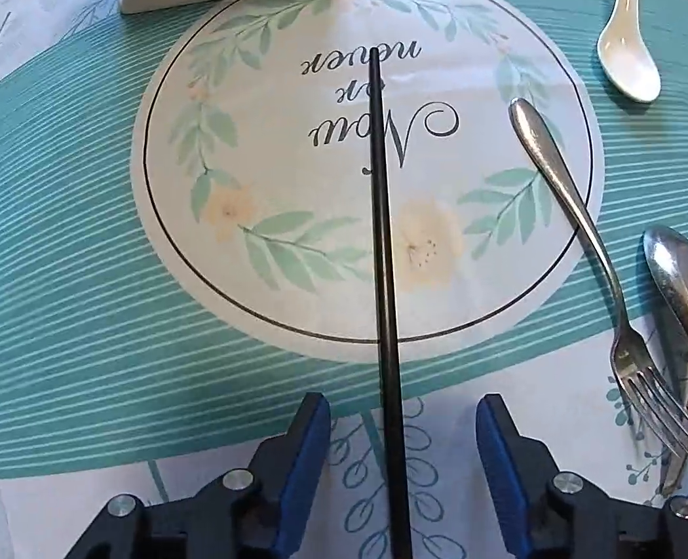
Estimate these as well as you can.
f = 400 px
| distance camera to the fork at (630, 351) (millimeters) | 124 |
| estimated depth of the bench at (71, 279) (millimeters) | 133 |
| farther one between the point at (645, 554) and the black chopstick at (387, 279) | black chopstick at (387, 279) |
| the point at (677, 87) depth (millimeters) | 155 |
